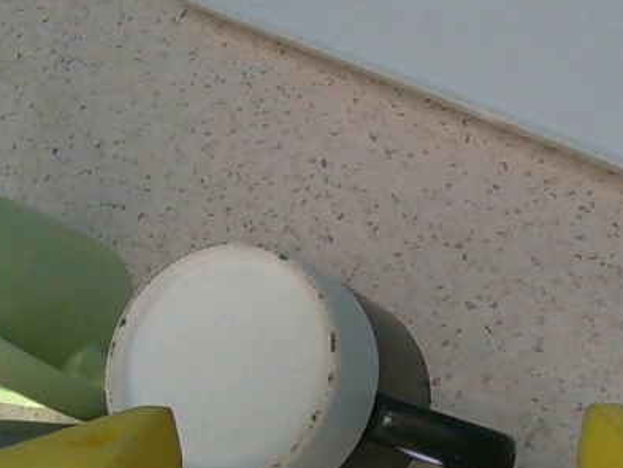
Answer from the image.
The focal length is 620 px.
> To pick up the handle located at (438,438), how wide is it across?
0.6 inches
